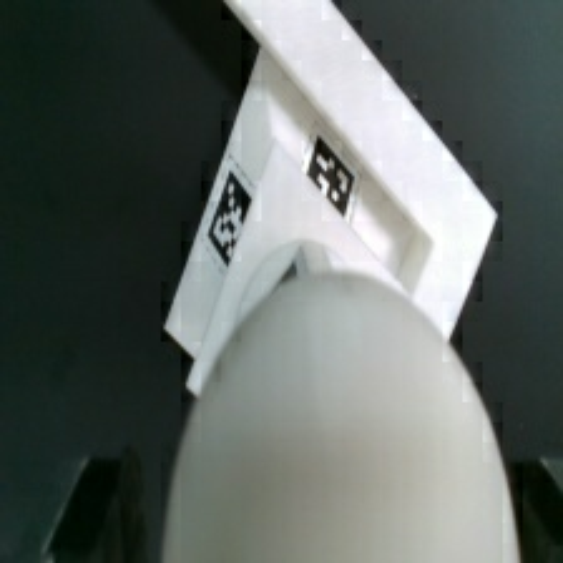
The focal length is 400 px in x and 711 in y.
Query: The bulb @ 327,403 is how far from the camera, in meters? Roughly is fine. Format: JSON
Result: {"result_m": 0.07}
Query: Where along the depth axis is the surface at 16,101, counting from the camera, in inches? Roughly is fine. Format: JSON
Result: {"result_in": 7}
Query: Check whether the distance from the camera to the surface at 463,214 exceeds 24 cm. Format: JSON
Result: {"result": false}
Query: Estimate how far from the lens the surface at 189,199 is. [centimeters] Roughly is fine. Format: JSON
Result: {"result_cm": 19}
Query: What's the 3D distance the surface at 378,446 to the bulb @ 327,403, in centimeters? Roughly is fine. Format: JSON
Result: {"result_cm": 1}
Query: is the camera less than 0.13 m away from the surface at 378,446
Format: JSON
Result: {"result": true}
